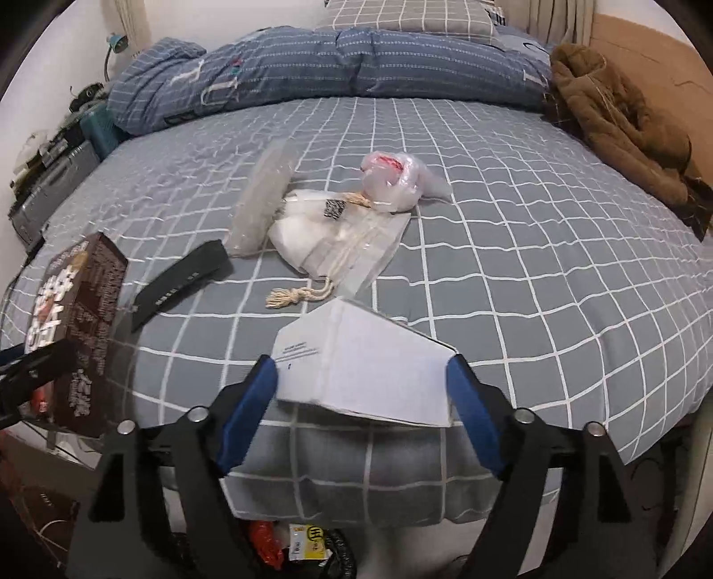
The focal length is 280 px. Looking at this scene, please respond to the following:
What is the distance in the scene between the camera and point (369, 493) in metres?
0.128

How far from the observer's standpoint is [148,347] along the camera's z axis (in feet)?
0.549

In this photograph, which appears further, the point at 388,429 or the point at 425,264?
the point at 425,264

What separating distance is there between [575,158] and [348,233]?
541 mm

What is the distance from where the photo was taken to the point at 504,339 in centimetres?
17.4

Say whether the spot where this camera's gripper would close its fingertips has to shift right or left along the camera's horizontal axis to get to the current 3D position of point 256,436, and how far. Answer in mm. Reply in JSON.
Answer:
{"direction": "left", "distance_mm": 64}

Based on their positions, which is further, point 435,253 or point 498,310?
point 435,253

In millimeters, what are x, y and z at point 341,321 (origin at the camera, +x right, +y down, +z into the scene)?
(-8, 12, 104)

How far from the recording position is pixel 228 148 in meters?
0.422

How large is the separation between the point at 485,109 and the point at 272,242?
0.714m

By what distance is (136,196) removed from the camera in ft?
1.121

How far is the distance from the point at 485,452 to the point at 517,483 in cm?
2.1

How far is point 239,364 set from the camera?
160 mm

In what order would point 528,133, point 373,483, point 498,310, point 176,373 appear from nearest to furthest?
point 373,483 → point 176,373 → point 498,310 → point 528,133

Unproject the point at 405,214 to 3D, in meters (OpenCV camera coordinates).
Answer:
(0.039, -0.070, 0.244)

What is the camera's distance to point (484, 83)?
1.827 ft

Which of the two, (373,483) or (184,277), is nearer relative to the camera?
(373,483)

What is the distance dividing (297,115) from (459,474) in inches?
27.29

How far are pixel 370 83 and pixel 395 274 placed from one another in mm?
661

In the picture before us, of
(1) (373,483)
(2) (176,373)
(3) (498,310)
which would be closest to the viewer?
(1) (373,483)

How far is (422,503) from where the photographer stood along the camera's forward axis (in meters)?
0.126

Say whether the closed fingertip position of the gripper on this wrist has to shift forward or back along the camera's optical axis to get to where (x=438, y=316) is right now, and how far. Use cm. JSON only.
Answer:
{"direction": "forward", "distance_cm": 5.9}

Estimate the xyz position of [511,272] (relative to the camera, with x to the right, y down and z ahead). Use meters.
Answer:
(0.129, -0.016, 0.215)

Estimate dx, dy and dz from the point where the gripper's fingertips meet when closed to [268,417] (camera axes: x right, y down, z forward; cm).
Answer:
(-5.7, 3.8, 1.5)

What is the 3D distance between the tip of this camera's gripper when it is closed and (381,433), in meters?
0.049

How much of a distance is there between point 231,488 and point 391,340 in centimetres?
14.5

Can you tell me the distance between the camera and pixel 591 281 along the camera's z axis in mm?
199
